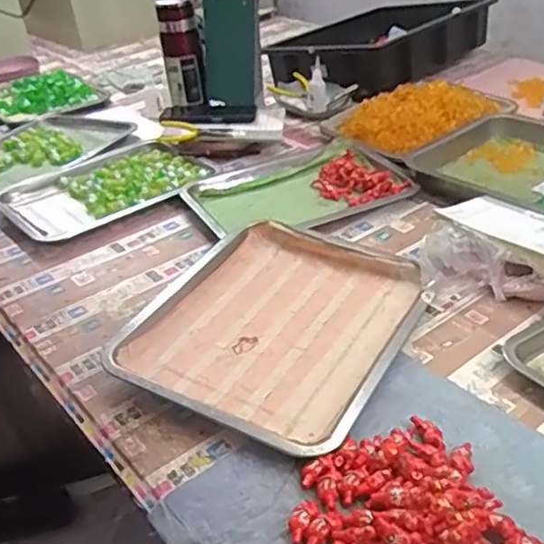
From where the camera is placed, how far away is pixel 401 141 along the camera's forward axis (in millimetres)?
1042

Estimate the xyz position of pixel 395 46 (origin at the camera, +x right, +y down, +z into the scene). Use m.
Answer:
(0.221, -0.401, 1.184)

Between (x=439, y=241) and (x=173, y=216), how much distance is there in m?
0.40

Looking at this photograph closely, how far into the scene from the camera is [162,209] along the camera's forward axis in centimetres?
93.7

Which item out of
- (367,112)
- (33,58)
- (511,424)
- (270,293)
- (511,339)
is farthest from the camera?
(33,58)

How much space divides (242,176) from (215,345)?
400 millimetres

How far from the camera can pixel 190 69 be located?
1195 mm

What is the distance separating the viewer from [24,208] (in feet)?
3.23

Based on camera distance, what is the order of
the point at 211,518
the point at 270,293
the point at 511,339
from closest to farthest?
the point at 211,518
the point at 511,339
the point at 270,293

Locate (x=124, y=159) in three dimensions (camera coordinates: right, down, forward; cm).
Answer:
(-23.9, -18.0, 105.2)

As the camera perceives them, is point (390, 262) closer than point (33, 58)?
Yes

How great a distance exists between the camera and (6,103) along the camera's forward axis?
1.47 m

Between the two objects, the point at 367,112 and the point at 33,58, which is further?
the point at 33,58

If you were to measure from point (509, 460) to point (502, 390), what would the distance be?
8.7cm

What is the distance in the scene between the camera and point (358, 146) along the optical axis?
1.03 m

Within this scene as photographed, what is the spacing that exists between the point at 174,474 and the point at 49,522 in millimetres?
363

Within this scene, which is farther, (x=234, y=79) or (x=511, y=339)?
(x=234, y=79)

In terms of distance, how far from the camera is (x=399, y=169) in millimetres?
967

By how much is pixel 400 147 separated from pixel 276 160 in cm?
20.1

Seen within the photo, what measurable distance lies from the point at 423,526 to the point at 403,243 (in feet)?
1.45

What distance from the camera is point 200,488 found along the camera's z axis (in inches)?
20.39

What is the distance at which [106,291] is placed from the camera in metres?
0.78

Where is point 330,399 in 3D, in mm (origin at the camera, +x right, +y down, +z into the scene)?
(55, 120, 588)
